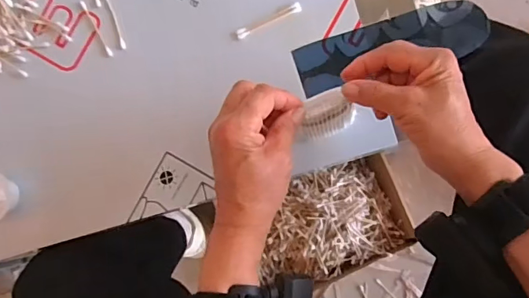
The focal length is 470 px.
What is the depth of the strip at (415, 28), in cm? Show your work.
Edge pixels: (296, 70), (489, 20)
True span ≈ 20.2 cm
Apparent span = √((489 − 296)² + (70 − 20)²) = 199 px
Depth = focal length × true span / apparent span = 470 × 20.2 / 199 = 47.7 cm
